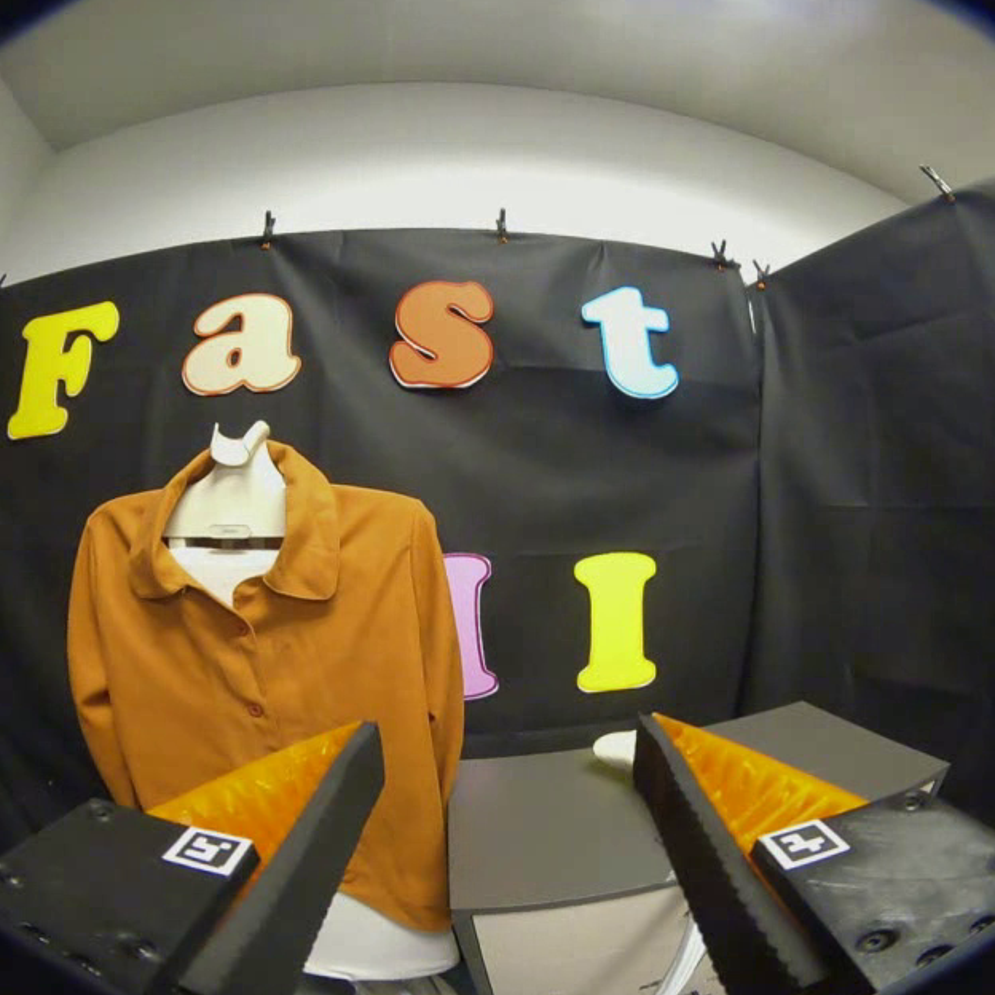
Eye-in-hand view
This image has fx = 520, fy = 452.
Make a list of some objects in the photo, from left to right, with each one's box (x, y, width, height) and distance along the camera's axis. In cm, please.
- orange shirt: [67, 442, 397, 489], 41.3 cm
- yellow letter: [182, 293, 119, 104], 84.3 cm
- purple letter: [443, 553, 55, 147], 93.1 cm
- yellow letter: [574, 552, 83, 142], 98.0 cm

